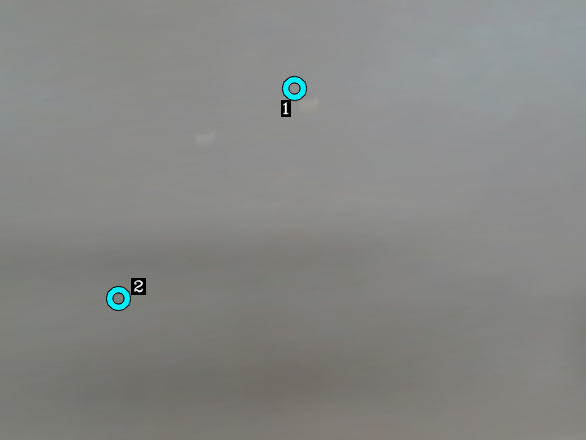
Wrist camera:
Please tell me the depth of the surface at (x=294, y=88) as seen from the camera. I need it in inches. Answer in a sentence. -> That's 23.8 inches.
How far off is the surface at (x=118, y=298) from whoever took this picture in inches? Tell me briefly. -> 25.5 inches or so.
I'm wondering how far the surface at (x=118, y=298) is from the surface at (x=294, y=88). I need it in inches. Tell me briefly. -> About 8.6 inches, straight-line.
